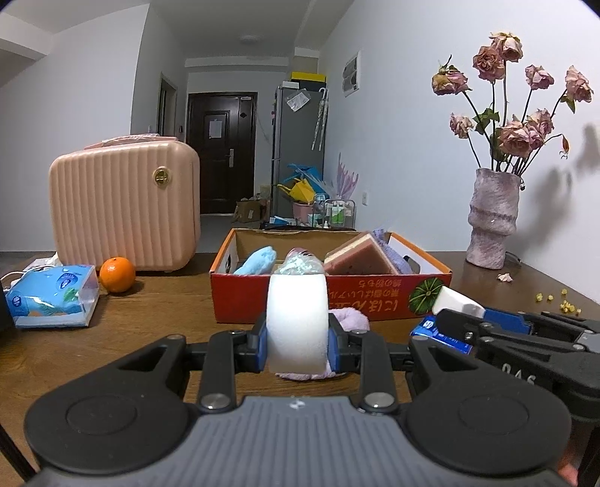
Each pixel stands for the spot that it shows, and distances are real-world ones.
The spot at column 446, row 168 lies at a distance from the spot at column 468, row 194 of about 18 cm.
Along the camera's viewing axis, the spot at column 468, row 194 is 91 cm out.
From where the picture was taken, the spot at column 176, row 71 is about 315 cm away.
